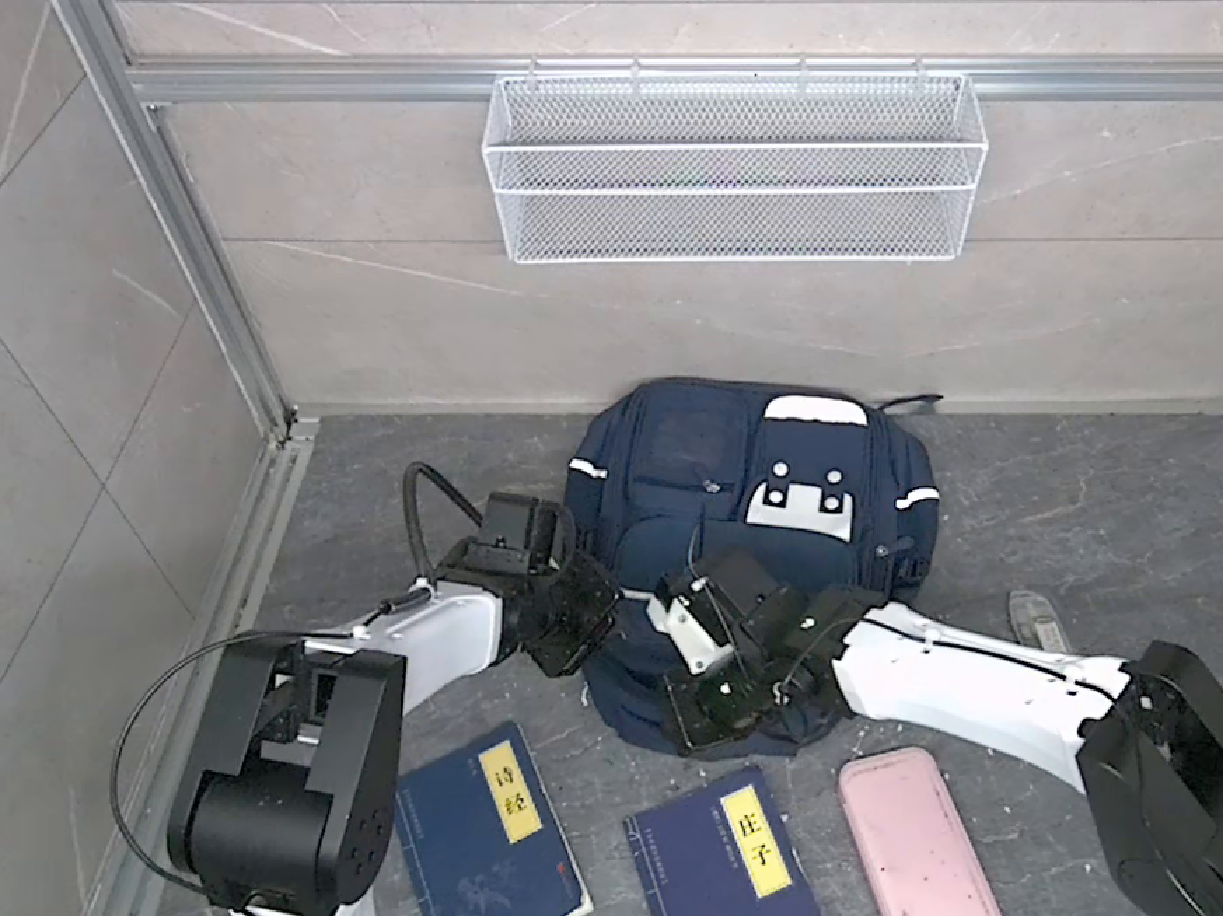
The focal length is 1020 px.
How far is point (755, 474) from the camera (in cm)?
110.7
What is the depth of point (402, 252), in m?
1.09
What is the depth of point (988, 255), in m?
1.09
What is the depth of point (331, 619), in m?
1.05
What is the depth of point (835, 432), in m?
1.14
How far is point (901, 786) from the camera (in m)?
0.90
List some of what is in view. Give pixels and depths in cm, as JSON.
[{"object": "white wire mesh basket", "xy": [743, 179], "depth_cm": 90.1}]
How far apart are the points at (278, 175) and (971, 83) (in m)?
0.68
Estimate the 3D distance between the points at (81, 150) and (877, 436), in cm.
81.4
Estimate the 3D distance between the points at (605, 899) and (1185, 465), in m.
0.81
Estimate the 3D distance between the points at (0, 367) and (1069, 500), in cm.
103.0
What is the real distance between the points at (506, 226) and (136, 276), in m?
0.37
